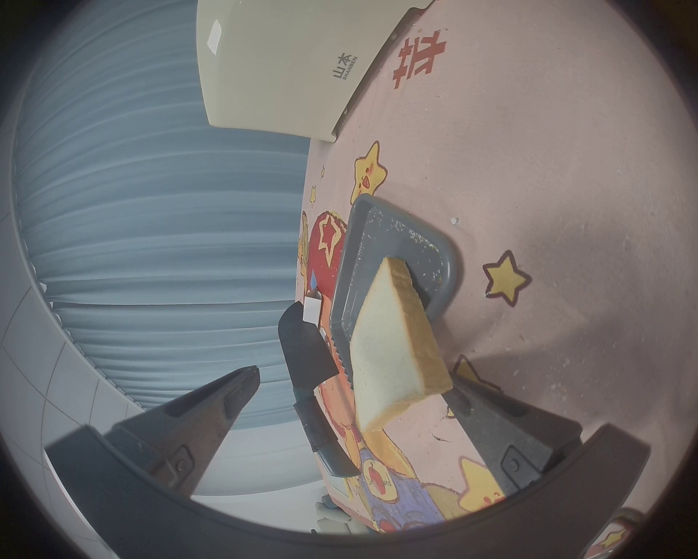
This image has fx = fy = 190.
* **depth to the surface at column 295, row 310 (inches):** 13
* **the surface at column 421, row 242 observed depth (inches):** 4
* **d_depth(the surface at column 360, row 135, the surface at column 466, row 400) (inches):** 3
* **camera depth of the surface at column 308, row 286 (inches):** 15
* **Euclidean the surface at column 295, row 310–the surface at column 466, row 400 (inches):** 12
* **direct distance the surface at column 308, row 286–the surface at column 421, row 242 (inches):** 12
* **the surface at column 511, row 338 z distance from camera (inches):** 2
* **depth to the surface at column 279, row 448 (inches):** 97
